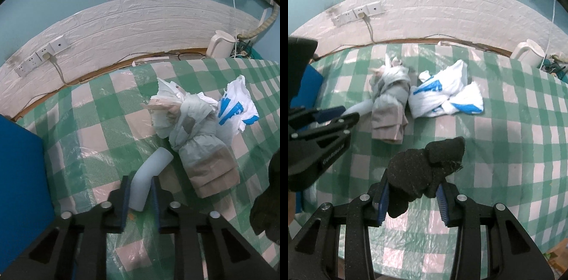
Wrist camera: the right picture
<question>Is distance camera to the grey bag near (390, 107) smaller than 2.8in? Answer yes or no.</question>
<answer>No.</answer>
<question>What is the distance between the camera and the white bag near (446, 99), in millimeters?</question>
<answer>Around 159mm.</answer>
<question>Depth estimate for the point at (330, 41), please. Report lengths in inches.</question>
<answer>Looks like 21.5in.</answer>
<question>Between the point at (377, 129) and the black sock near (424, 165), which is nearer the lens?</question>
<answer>I'd say the black sock near (424, 165).</answer>
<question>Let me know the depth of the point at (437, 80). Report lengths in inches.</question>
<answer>Roughly 5.7in.</answer>
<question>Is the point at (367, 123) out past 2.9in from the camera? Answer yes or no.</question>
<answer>Yes.</answer>
